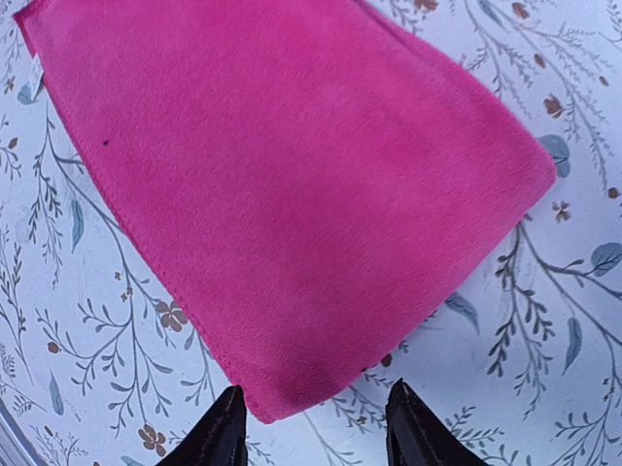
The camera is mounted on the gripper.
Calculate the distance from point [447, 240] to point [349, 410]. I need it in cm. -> 8.0 centimetres
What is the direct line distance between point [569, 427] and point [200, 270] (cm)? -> 19.5 centimetres
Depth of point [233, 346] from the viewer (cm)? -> 12.3 centimetres
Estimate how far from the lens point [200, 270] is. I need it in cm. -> 12.5 centimetres
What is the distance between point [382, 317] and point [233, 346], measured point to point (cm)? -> 5.9 centimetres
